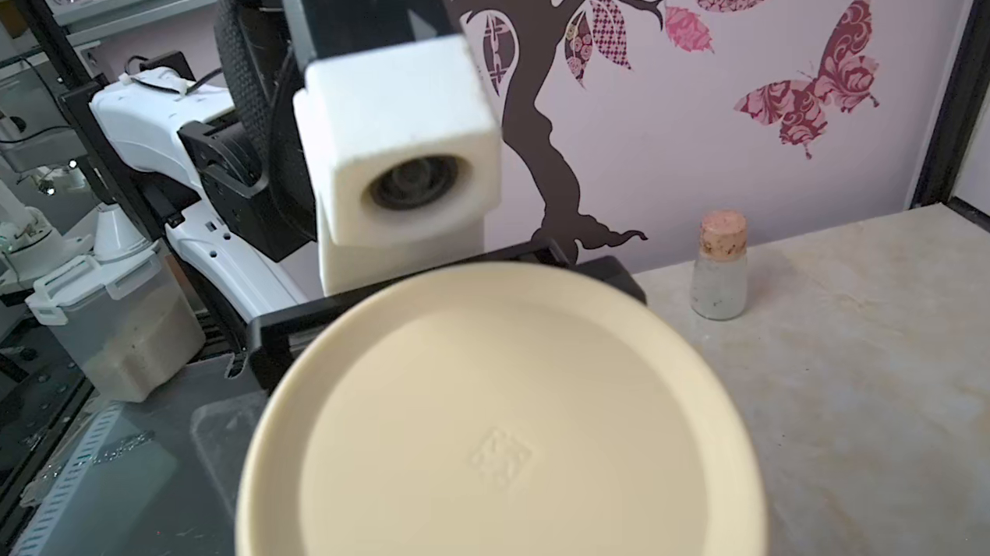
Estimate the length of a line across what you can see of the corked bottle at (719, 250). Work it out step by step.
Actual span ~ 12.2 cm
Edges: (719, 210), (719, 319)
Apparent span = 319 - 210 = 109 px
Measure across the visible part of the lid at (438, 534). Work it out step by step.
Actual span ~ 7.5 cm
Edges: (236, 539), (766, 527)
Apparent span = sqrt((766 - 236)**2 + (539 - 527)**2) = 530 px
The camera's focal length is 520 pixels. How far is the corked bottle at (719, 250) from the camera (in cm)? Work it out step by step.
Distance from the camera = focal length * actual span / apparent span = 520 * 12.2 / 109 = 58.2 cm
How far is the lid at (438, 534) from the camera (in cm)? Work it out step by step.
Distance from the camera = focal length * actual span / apparent span = 520 * 7.5 / 530 = 7.4 cm
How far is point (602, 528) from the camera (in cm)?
7.5
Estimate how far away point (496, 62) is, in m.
0.623
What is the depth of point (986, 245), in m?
0.637
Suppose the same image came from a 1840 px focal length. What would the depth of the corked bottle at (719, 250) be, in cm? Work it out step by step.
Distance from the camera = focal length * actual span / apparent span = 1840 * 12.2 / 109 = 205.9 cm
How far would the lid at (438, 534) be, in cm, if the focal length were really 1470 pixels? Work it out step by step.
Distance from the camera = focal length * actual span / apparent span = 1470 * 7.5 / 530 = 20.8 cm
